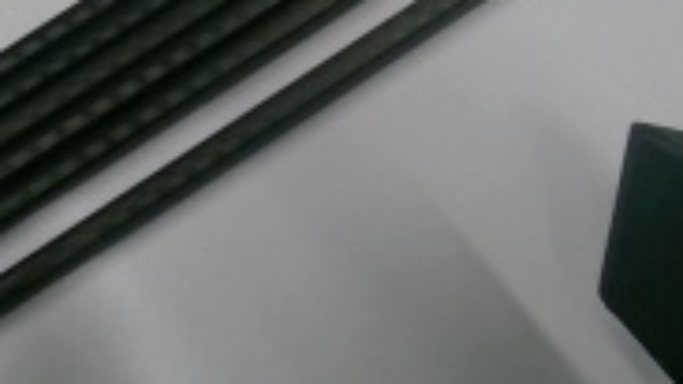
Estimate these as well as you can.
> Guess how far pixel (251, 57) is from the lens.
12.9cm.
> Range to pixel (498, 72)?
13.6cm.
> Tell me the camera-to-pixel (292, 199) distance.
12.4cm.
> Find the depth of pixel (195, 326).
11.6cm.
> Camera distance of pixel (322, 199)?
12.5cm.
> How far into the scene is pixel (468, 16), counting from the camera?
13.9cm.
